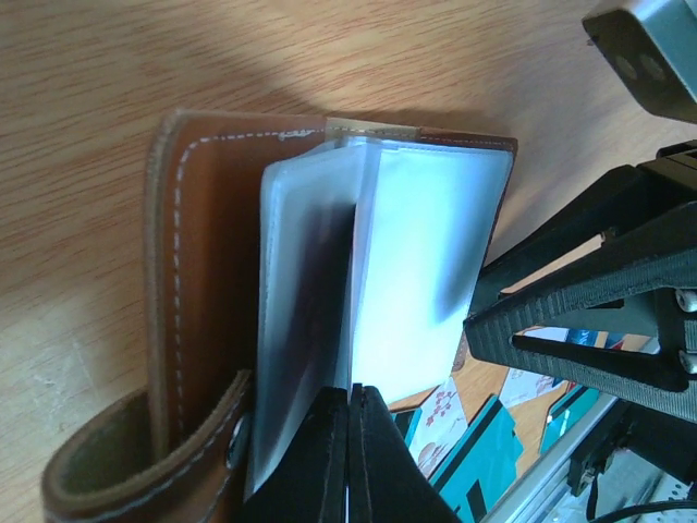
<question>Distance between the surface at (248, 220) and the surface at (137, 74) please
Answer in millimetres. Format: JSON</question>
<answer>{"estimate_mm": 38}</answer>
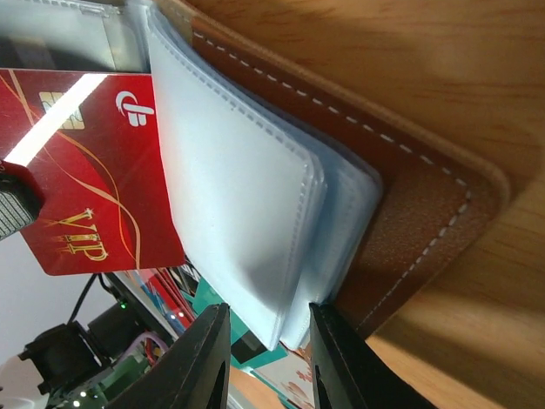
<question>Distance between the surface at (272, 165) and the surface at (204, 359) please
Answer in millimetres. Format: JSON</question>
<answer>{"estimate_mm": 40}</answer>
